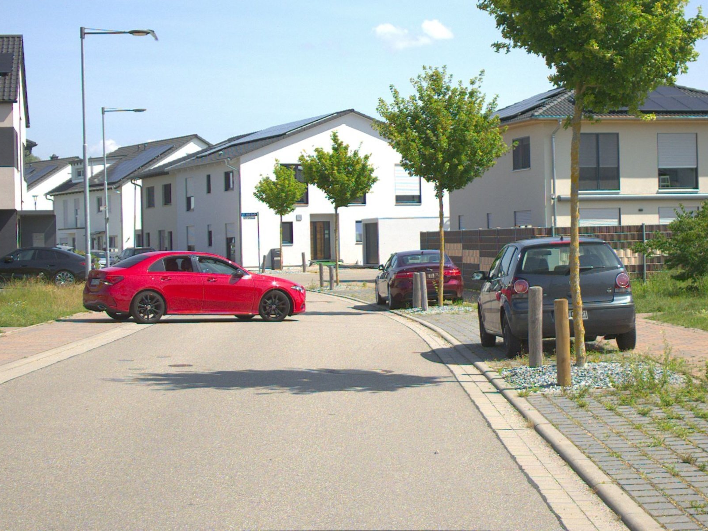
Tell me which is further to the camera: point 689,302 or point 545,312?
point 689,302

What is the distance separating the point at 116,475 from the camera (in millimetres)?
9809

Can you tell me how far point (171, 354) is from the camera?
20278 mm

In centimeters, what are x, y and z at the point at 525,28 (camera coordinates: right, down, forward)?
(184, -252, 1621)

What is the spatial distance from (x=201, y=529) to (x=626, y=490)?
8.61 feet

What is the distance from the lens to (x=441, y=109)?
114 feet

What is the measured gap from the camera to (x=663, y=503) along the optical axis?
27.9ft

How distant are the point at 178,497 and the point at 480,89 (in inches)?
1055

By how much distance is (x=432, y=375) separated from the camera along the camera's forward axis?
55.5ft

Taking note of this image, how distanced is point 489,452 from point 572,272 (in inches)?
311

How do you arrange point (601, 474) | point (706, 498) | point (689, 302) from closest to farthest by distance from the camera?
1. point (706, 498)
2. point (601, 474)
3. point (689, 302)

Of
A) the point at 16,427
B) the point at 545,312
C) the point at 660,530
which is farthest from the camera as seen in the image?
the point at 545,312

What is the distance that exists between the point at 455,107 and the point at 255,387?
19.9m

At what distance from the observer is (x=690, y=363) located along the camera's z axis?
51.8 feet

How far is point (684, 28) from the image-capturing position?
14.6m

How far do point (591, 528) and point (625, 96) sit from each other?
26.1 feet

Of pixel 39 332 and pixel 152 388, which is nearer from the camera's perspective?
pixel 152 388

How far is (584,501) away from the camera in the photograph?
8.83 m

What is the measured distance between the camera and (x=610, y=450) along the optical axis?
35.0 feet

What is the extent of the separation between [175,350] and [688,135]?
1516 inches

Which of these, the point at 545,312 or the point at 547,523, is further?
the point at 545,312

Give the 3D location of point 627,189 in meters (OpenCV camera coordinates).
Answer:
(10.03, -2.78, 55.44)

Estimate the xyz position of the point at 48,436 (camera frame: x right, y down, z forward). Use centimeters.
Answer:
(-235, 131, 1169)
